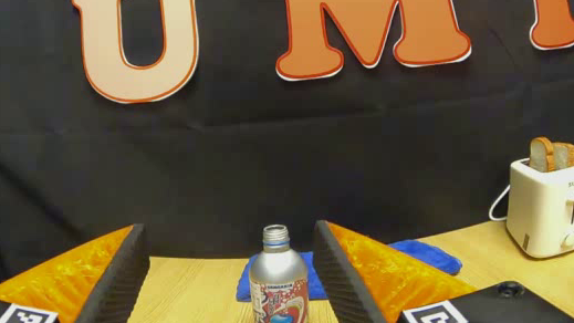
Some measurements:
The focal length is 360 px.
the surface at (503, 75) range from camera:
579 millimetres.
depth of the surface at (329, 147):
620 millimetres.
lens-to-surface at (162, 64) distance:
596 millimetres.
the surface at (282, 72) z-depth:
580 millimetres.
